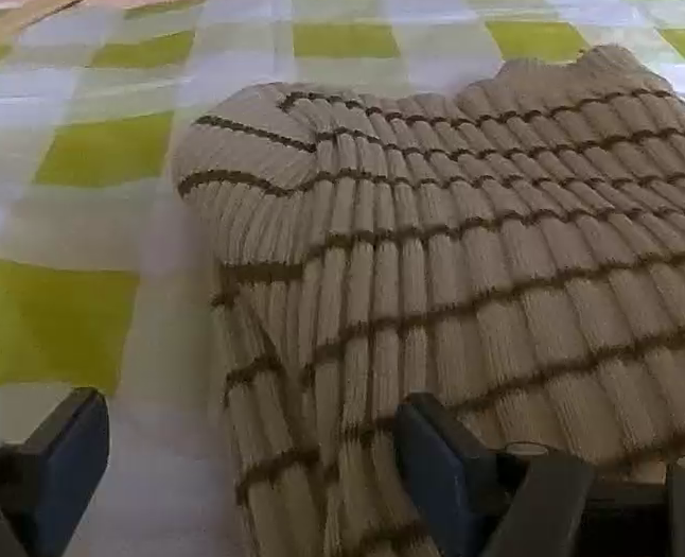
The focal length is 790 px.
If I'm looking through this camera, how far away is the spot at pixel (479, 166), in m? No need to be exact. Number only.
0.25

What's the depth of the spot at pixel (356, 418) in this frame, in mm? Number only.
167

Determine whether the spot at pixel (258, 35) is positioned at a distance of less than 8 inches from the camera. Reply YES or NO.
NO

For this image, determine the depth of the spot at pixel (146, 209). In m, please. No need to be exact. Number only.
0.29

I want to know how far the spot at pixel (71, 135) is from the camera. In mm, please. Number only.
337

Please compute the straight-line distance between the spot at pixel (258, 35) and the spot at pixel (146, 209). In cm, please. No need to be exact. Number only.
17

